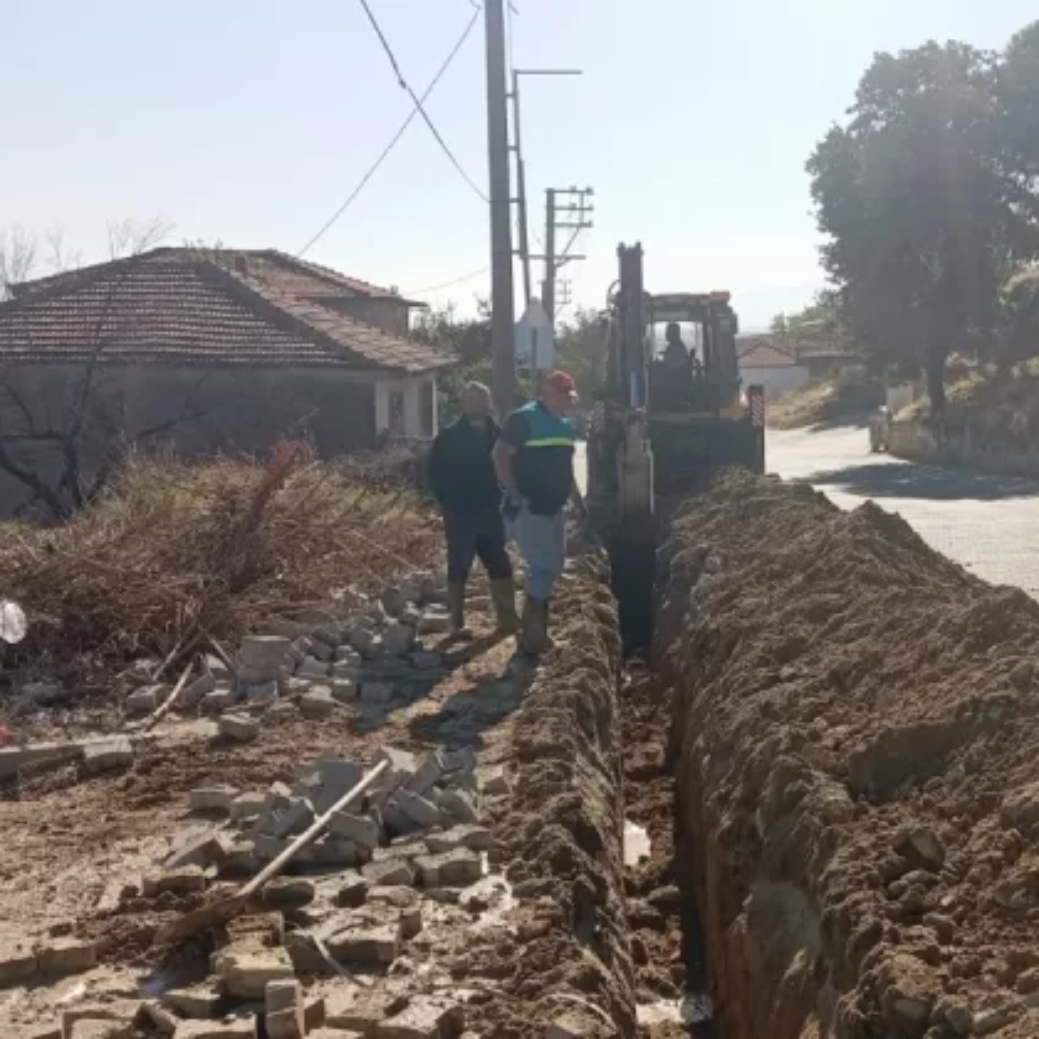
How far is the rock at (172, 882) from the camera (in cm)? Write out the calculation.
Endpoints: (141, 885), (212, 874)
Actual span ≈ 25.3 cm
Apparent span = √((212 − 141)² + (885 − 874)²) = 72 px
Focal length ≈ 1420 px
Distance from the camera = focal length × actual span ÷ apparent span = 1420 × 25.3 ÷ 72 = 499.0 cm
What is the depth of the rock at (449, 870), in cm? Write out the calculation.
Endpoints: (415, 874), (486, 858)
Actual span ≈ 26.6 cm
Apparent span = √((486 − 415)² + (874 − 858)²) = 73 px
Distance from the camera = focal length × actual span ÷ apparent span = 1420 × 26.6 ÷ 73 = 517.4 cm
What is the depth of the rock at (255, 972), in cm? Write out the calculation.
Endpoints: (215, 972), (294, 972)
Actual span ≈ 23.6 cm
Apparent span = 294 − 215 = 79 px
Distance from the camera = focal length × actual span ÷ apparent span = 1420 × 23.6 ÷ 79 = 424.2 cm
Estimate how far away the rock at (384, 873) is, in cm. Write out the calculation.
Endpoints: (360, 871), (414, 871)
Actual span ≈ 19.9 cm
Apparent span = 414 − 360 = 54 px
Distance from the camera = focal length × actual span ÷ apparent span = 1420 × 19.9 ÷ 54 = 523.3 cm
